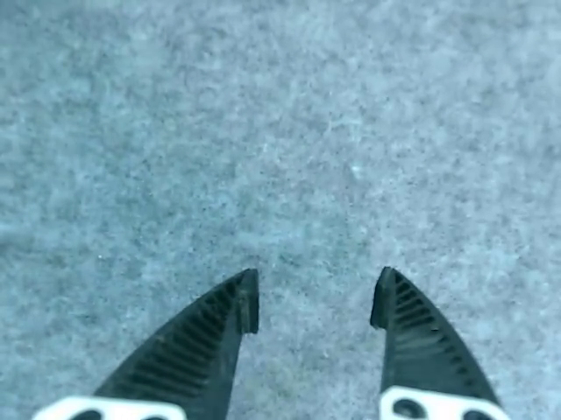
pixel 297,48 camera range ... 0.127 metres.
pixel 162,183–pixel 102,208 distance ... 0.021 metres.
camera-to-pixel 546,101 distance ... 0.129 metres.
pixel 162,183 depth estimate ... 0.128 metres.
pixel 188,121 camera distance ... 0.127 metres.
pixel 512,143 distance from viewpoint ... 0.130 metres.
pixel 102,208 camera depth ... 0.128 metres.
